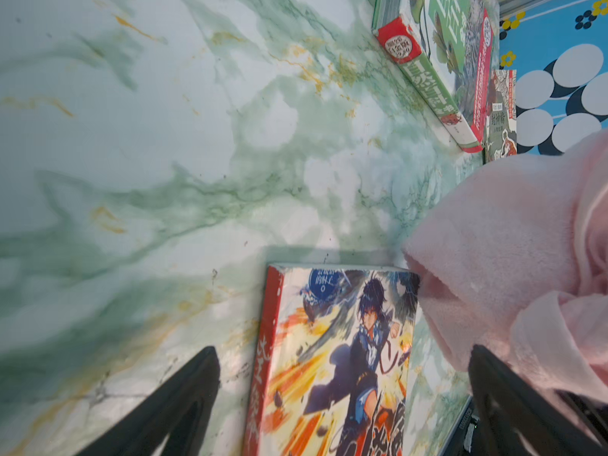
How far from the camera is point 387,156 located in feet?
0.742

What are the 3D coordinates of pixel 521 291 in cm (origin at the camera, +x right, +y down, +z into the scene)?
(12.9, 3.5, 13.7)

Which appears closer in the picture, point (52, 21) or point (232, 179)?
point (52, 21)

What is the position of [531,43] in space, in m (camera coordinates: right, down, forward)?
(0.516, -0.393, 0.496)

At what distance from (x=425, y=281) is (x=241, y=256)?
15.7cm

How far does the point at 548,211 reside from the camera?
130mm

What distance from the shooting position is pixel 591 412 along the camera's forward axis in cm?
12.9

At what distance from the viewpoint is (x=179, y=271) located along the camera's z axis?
0.122 m

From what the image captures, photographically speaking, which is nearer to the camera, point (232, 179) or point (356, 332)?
point (232, 179)

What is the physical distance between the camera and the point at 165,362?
12.1 centimetres

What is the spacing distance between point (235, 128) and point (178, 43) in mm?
38

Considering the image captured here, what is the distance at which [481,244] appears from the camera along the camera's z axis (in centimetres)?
15.5

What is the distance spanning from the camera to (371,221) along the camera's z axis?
21.4cm

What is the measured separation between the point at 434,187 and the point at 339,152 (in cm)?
17.8

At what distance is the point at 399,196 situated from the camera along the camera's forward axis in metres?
0.243

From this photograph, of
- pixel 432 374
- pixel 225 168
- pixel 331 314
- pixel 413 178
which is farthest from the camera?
pixel 432 374

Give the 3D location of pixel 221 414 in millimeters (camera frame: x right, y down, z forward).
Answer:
(-39, 86, 139)

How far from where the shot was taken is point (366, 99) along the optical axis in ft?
0.664

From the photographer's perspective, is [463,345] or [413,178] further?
[413,178]

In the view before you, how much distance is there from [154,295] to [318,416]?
0.376 feet

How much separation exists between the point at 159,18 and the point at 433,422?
0.434 metres

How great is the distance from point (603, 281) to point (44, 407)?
0.777ft

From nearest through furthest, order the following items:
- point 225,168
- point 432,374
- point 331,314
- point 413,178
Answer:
point 225,168 < point 331,314 < point 413,178 < point 432,374
